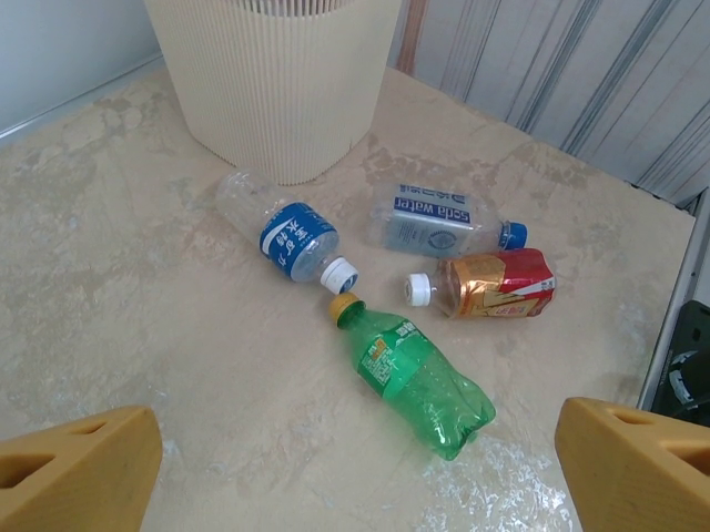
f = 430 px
If a loop walks image rows from top to bottom, which of the green bottle at pixel [416, 378] or the red-label bottle at pixel [499, 284] does it hit first?
1. the red-label bottle
2. the green bottle
Answer: 1.
Sweeping your gaze down the frame from its upper edge, which would you notice first, the green bottle at pixel [416, 378] or the red-label bottle at pixel [499, 284]?
1. the red-label bottle
2. the green bottle
Answer: 1.
